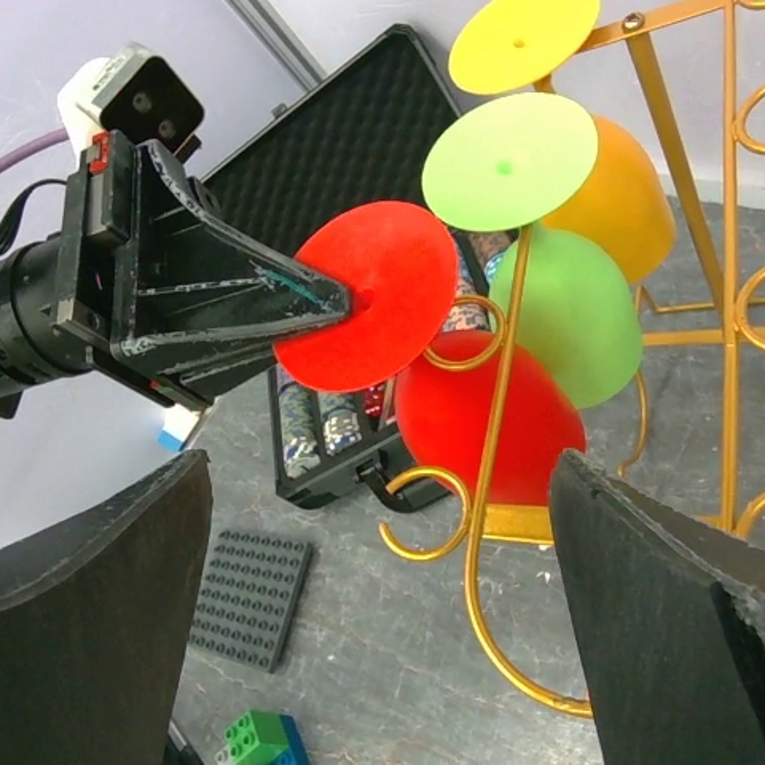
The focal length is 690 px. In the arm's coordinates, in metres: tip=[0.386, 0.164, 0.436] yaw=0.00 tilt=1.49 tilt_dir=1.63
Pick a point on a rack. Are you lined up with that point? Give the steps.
Rack: pixel (496, 521)
Going straight down, the gripper lands at: (728, 712)
Offset right in the image ≈ -0.012 m
Offset up in the image ≈ 0.020 m
Image right, in the arm's axes = (cos(yaw), sin(yaw)) = (cos(0.00), sin(0.00)) = (1.000, 0.000)
Image up, in the arm's axes = (-sin(yaw), cos(yaw)) = (0.000, 1.000)
Move = offset right × image right + offset up × image up = -0.012 × (1.000, 0.000) + 0.020 × (0.000, 1.000) = (-0.012, 0.020) m
Target = tip + move = (0.386, 0.164) + (-0.012, 0.020) = (0.374, 0.184) m
Distance to move = √((-0.012)² + 0.020²) = 0.023 m
Lined up (within 0.02 m)? 0.023 ≥ 0.02, so no
